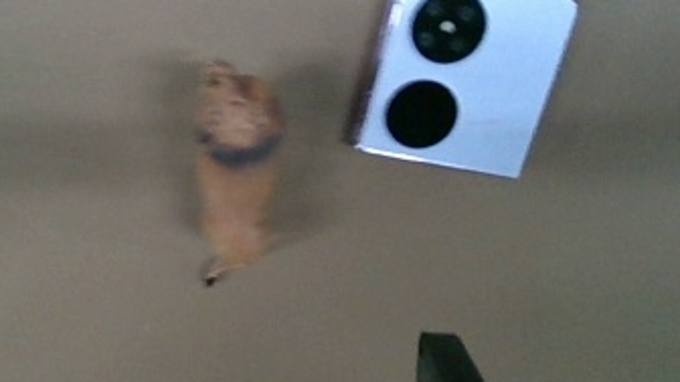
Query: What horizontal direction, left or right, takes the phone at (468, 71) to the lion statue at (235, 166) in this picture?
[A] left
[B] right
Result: A
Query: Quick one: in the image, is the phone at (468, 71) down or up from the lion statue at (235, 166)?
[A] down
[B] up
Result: B
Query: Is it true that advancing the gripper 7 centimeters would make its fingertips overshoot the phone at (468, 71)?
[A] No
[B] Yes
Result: A
